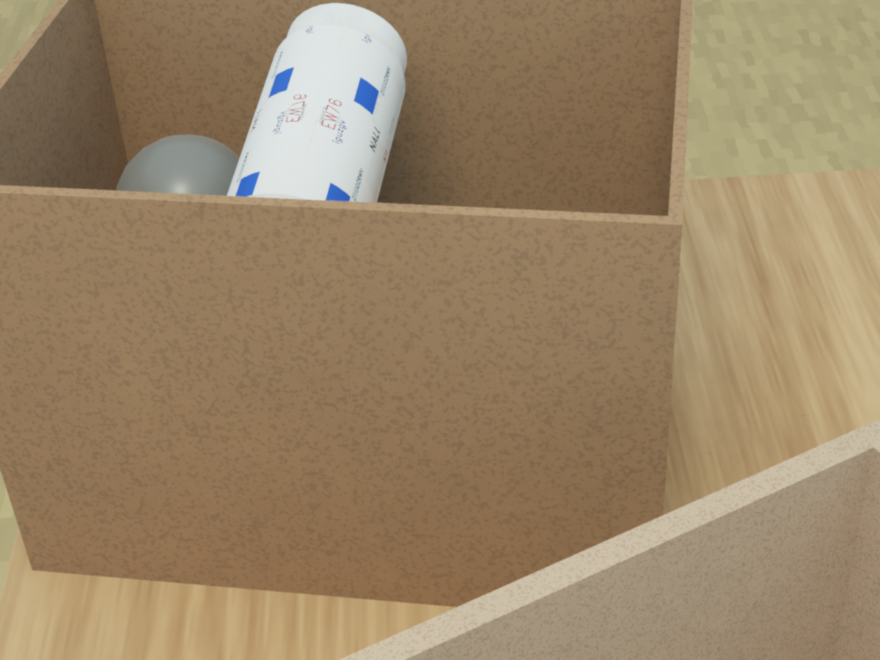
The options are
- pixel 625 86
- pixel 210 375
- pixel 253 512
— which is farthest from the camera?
pixel 625 86

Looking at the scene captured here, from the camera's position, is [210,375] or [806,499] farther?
[210,375]

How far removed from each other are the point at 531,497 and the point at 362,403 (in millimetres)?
85

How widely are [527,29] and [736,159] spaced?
1889mm

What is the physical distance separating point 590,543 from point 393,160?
0.238 metres

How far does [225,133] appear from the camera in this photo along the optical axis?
2.564 ft

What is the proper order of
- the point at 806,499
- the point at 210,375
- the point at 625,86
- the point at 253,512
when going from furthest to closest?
1. the point at 625,86
2. the point at 253,512
3. the point at 210,375
4. the point at 806,499

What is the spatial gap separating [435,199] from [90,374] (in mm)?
230

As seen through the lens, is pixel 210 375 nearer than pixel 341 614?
Yes

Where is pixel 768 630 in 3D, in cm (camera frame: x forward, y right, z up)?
(55.1, 12.1, -11.1)

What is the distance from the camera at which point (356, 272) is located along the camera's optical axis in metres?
0.578

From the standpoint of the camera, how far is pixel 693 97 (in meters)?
2.713

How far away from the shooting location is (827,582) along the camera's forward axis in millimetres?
553

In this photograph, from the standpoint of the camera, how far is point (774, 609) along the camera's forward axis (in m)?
0.545

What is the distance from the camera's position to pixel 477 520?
654 millimetres

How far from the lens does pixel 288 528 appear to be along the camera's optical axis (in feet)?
2.216

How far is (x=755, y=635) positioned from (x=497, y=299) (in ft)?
0.519

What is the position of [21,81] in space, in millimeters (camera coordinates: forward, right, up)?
(667, -187, 111)

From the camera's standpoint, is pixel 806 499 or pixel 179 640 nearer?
pixel 806 499

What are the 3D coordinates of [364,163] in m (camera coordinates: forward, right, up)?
(0.631, -0.032, 0.071)

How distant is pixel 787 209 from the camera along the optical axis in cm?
93.4

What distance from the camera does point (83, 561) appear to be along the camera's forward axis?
2.336 feet

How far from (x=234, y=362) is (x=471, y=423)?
0.333 feet
